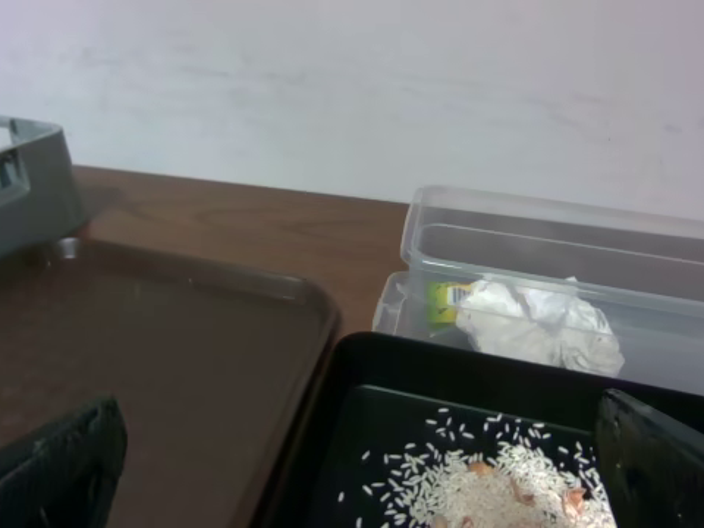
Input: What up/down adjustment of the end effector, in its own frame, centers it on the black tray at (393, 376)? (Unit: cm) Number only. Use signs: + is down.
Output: 13.6
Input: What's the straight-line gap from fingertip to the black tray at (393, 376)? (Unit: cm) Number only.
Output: 23.9
